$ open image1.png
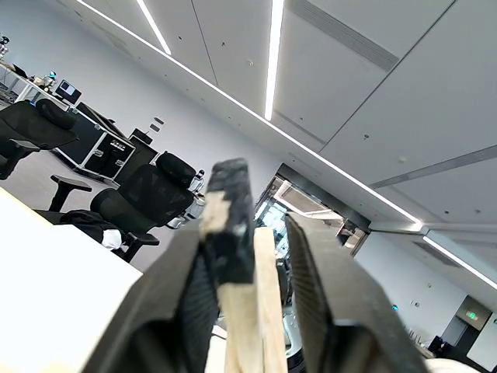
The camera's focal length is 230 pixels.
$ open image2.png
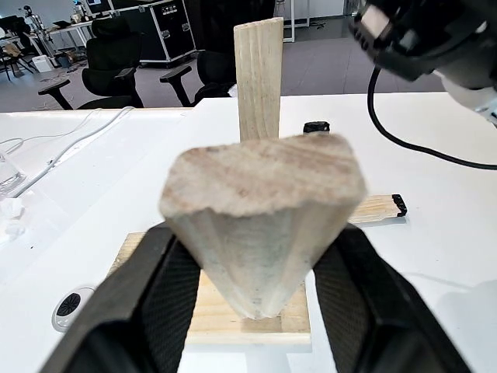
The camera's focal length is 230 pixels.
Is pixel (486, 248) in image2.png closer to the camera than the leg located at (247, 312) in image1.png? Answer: No
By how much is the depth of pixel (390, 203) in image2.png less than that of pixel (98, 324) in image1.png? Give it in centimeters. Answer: 13.5 centimeters
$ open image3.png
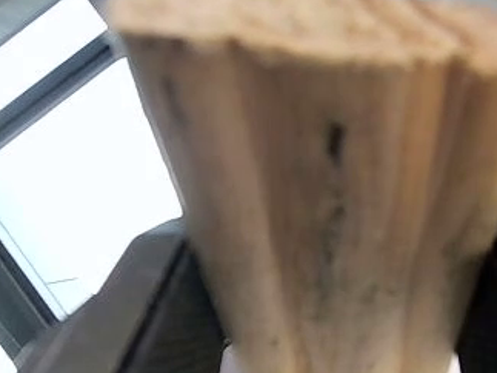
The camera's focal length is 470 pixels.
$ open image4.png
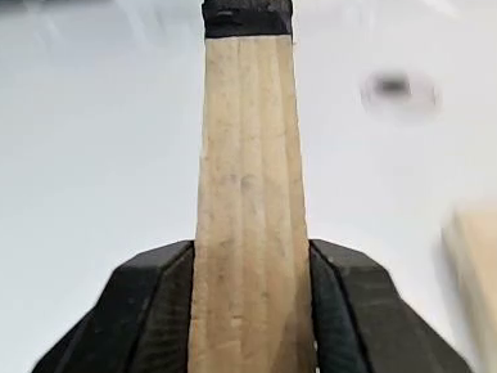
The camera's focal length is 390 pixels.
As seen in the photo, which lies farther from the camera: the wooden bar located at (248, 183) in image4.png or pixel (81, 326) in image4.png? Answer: The wooden bar located at (248, 183) in image4.png
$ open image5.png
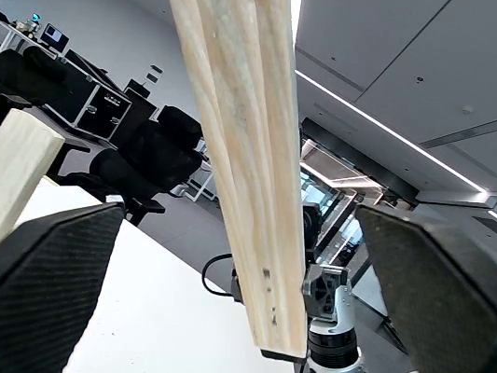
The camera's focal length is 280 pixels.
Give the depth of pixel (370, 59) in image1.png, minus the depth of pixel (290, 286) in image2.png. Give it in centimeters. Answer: 187.3 centimeters
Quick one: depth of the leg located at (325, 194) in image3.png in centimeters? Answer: 6.1 centimeters
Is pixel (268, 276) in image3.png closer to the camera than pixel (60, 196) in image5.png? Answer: Yes
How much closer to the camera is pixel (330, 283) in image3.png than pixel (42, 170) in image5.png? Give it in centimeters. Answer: 13.6 centimeters
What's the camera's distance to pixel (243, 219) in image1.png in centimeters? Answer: 7.0 centimeters
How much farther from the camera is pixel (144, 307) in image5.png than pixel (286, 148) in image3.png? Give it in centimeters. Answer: 41.1 centimeters
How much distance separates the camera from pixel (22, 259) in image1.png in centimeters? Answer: 45.5 centimeters
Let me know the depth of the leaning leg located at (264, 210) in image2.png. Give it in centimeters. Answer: 5.4 centimeters
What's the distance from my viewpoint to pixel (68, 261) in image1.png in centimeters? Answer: 53.5 centimeters
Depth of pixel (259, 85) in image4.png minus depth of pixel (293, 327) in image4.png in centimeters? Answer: 3.9 centimeters
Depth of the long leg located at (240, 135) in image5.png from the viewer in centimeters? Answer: 11.1 centimeters
